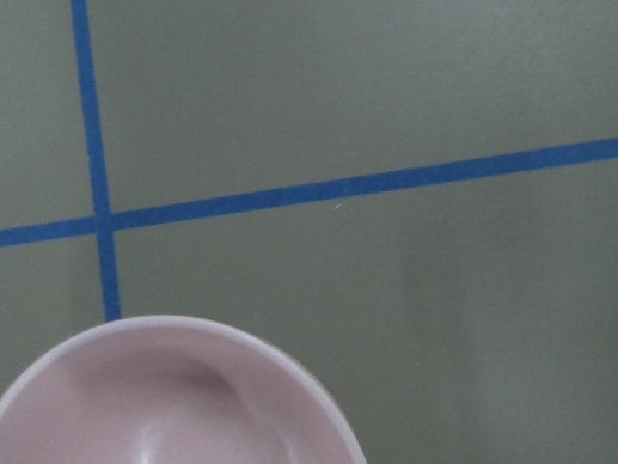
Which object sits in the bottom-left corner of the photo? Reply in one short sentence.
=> It is a pink bowl, partly cut off by the edge of the photo.
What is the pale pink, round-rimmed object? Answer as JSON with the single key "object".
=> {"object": "bowl"}
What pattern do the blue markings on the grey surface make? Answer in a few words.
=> Two straight lines crossing
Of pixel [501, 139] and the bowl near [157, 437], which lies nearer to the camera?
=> Should be the bowl near [157, 437].
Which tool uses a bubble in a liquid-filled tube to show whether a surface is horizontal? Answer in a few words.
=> A spirit level
